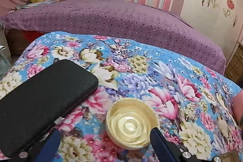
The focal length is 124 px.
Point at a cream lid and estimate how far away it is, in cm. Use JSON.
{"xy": [131, 123], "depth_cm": 12.1}
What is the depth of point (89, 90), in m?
0.156
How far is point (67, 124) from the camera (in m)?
0.132
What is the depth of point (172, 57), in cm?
24.1
